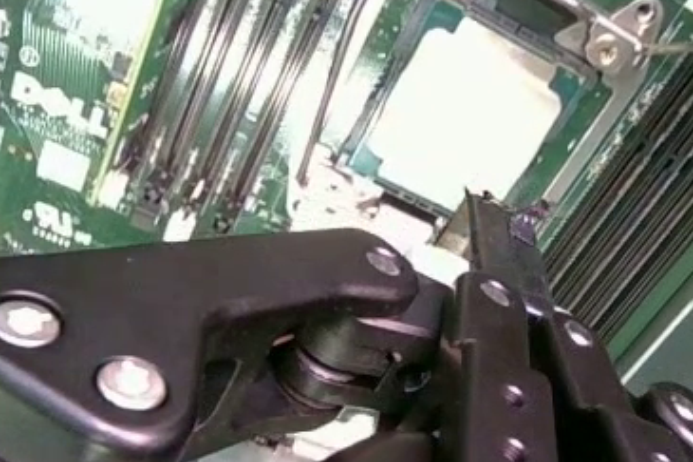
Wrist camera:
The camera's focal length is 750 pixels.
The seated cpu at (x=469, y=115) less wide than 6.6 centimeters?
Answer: yes
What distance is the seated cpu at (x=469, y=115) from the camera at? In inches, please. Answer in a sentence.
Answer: In camera coordinates, the seated cpu at (x=469, y=115) has a depth of 7.9 inches.
